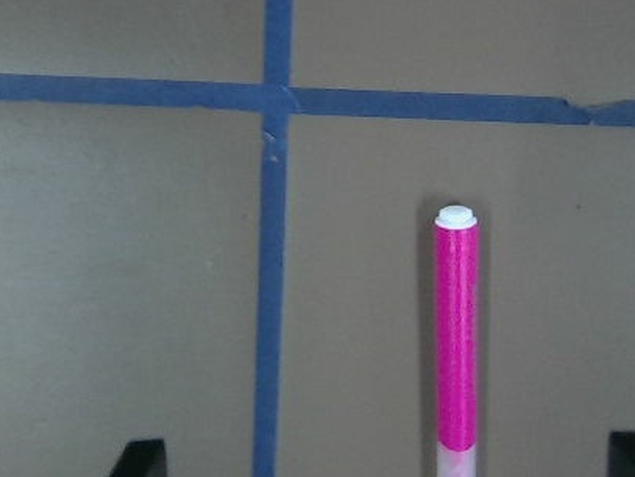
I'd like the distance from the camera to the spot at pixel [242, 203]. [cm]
27.8cm
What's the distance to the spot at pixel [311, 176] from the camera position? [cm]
27.4cm
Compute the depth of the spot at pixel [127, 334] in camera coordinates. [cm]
29.7cm
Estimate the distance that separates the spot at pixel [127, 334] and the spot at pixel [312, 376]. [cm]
7.7cm
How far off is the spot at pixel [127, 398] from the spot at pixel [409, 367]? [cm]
11.7cm
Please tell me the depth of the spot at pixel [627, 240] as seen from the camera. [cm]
27.6cm
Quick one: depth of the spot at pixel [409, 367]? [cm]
29.6cm
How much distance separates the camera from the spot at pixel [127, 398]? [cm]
30.6cm
